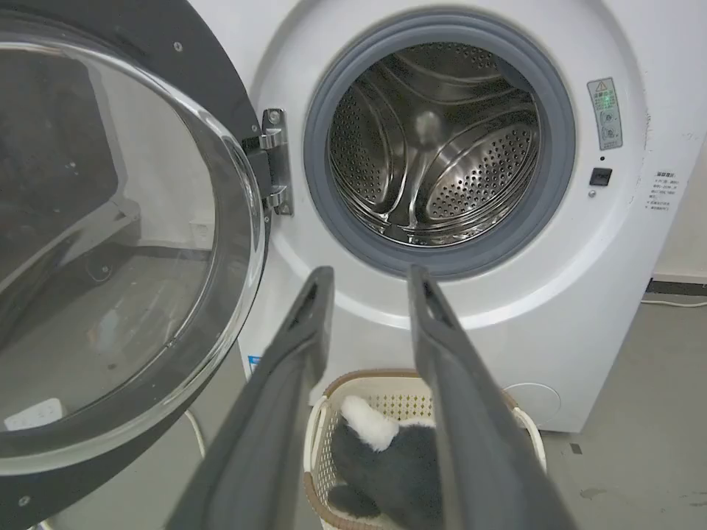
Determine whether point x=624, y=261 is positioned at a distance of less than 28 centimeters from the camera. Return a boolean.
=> False
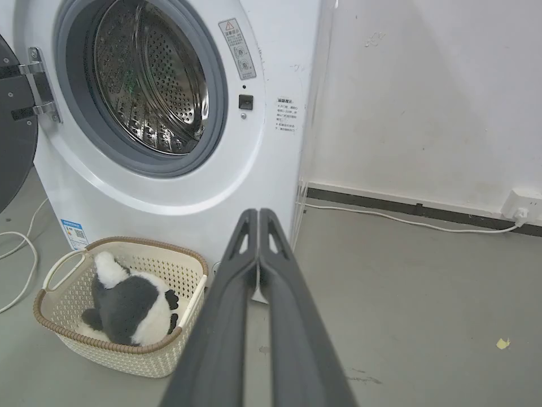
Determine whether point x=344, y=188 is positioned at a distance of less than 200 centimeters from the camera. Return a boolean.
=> True
